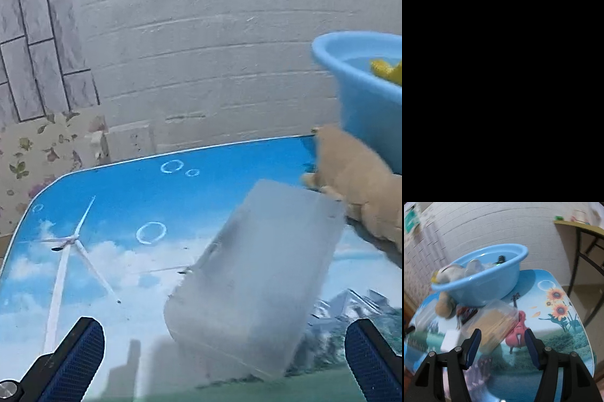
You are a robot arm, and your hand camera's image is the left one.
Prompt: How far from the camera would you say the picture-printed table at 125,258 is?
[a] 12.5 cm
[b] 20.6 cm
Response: b

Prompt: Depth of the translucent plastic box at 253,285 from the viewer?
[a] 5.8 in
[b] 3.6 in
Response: a

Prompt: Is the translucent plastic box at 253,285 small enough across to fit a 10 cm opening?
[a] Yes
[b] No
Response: a

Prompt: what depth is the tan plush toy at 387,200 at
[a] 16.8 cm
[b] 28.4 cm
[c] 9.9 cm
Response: a

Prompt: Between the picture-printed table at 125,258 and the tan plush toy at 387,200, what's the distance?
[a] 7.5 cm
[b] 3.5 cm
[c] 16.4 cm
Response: c

